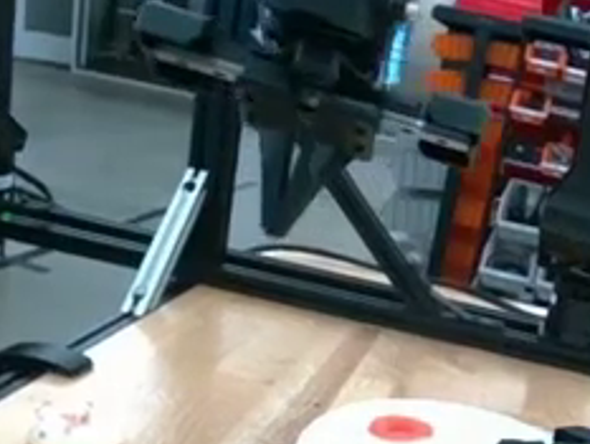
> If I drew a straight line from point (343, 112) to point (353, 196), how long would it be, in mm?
roughly 325 mm
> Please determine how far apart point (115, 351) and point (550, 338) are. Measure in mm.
roughly 375 mm
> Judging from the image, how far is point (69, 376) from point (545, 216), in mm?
roughly 405 mm
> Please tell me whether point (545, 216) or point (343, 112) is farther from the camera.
point (545, 216)
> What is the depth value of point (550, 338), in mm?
roughly 722 mm
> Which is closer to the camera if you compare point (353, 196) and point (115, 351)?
point (115, 351)
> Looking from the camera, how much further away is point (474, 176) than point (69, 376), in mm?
roughly 1904 mm
